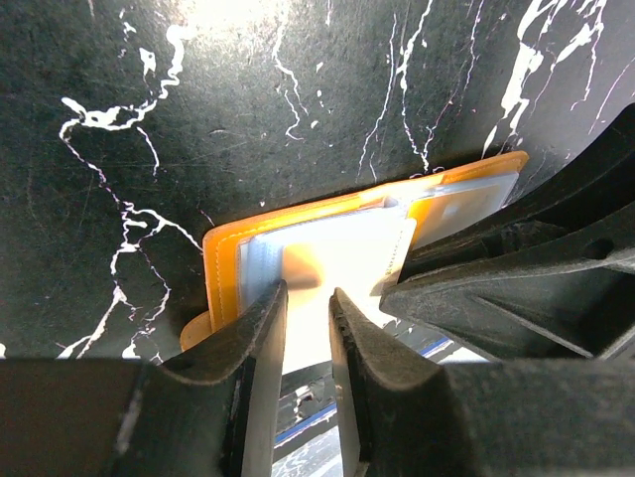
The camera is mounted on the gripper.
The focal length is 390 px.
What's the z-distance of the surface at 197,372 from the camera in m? 0.069 m
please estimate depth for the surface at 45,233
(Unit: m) 0.093 m
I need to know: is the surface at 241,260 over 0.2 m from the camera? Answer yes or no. no
